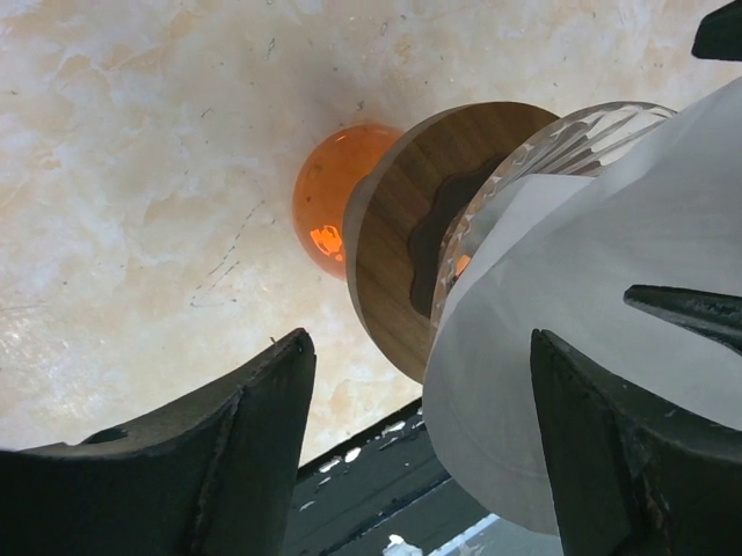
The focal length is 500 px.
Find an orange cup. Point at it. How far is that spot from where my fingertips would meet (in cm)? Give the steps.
Where the fingertips would meet: at (422, 343), depth ≈ 14.9 cm
Orange cup: at (328, 209), depth ≈ 27.6 cm
Ahead = object depth - fingertip depth = 27.6 - 14.9 = 12.7 cm
Right of the fingertips ≈ -5.1 cm
Down from the fingertips ≈ -5.7 cm
Distance = sqrt(ahead^2 + right^2 + down^2) = sqrt(12.7^2 + (-5.1)^2 + (-5.7)^2) = 14.8 cm
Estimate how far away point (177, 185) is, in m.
0.250
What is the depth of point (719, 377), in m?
0.136
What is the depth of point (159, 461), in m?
0.062
